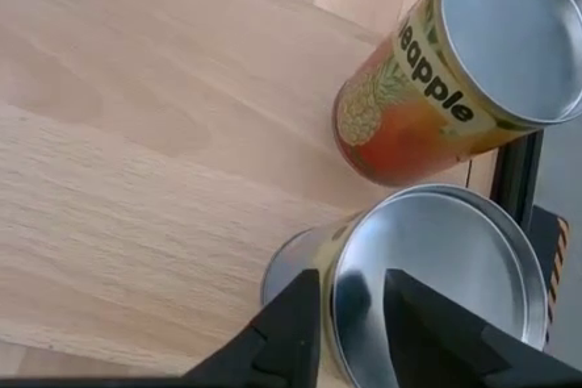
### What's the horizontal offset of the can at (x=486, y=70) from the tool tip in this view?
right: 45 mm

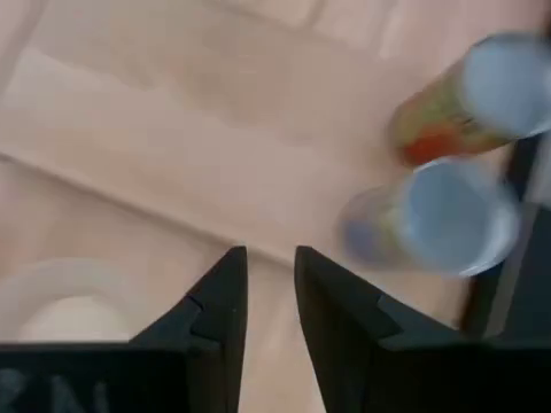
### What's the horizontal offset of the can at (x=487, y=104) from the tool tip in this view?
right: 138 mm

